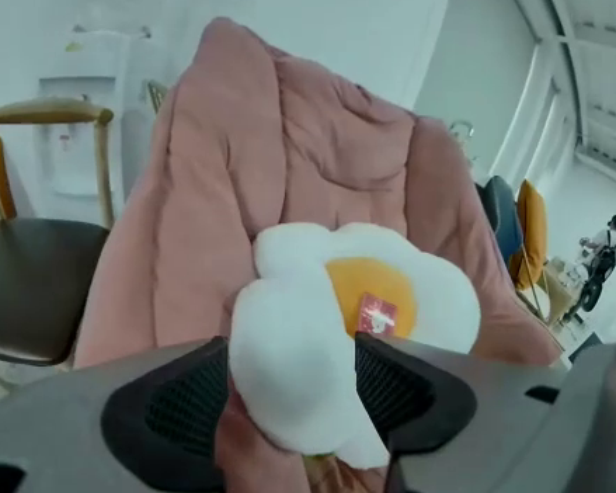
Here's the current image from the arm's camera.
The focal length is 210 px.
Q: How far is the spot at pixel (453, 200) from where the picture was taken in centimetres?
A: 43.1 cm
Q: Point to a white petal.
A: (293, 364)
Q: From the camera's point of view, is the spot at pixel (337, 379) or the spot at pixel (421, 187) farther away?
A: the spot at pixel (421, 187)
